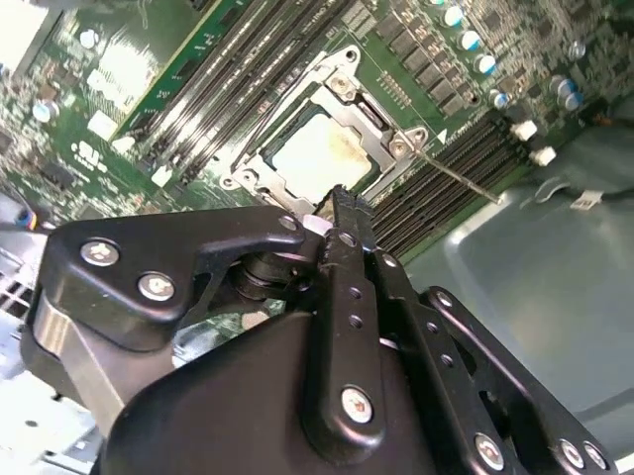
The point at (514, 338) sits 6.8 inches from the camera.
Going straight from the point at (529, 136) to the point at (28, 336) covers 8.4 inches.
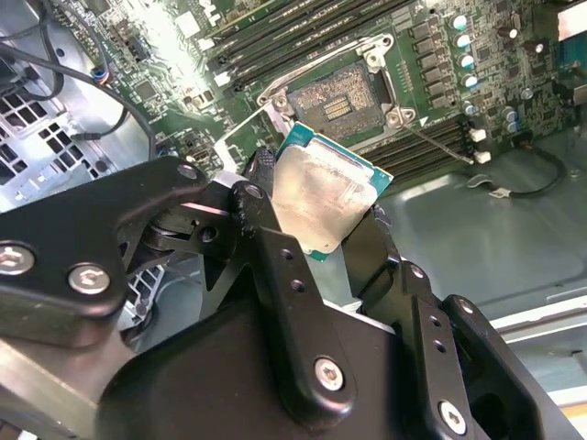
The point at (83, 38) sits 9.7 inches from the camera.
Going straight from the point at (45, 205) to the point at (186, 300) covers 11.1 inches.
